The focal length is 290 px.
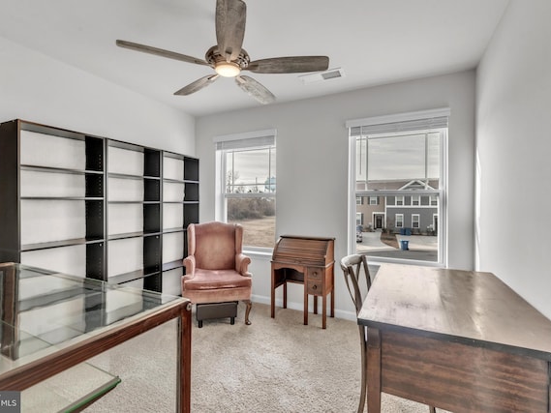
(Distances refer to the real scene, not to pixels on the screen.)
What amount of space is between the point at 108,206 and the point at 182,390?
270 cm

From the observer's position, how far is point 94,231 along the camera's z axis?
2798mm

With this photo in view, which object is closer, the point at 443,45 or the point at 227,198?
the point at 443,45

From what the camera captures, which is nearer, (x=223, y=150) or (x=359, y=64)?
(x=359, y=64)

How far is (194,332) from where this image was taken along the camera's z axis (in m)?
2.92

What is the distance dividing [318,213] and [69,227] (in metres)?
2.65

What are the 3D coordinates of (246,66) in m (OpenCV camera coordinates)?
(-0.20, -0.94, 1.91)

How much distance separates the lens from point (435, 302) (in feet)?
4.90

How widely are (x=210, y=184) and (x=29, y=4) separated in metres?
2.66

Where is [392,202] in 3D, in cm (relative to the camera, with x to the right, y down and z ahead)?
(131, -4, 330)

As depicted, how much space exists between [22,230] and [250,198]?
2511mm

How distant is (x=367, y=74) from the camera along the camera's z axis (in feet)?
9.70

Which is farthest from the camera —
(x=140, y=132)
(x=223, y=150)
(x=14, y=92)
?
(x=223, y=150)

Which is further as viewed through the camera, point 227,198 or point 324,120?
point 227,198

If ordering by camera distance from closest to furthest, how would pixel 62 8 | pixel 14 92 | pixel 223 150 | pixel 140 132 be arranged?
1. pixel 62 8
2. pixel 14 92
3. pixel 140 132
4. pixel 223 150

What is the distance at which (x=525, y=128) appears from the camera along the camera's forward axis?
162cm

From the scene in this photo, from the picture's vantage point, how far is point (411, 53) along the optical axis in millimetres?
2556

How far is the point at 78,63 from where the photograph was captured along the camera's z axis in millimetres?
2630

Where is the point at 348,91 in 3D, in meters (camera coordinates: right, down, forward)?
(0.83, -1.33, 3.37)

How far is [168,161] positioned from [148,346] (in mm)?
2981

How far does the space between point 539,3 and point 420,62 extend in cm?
129

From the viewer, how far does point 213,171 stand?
4186mm

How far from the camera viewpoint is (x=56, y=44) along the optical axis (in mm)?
2311
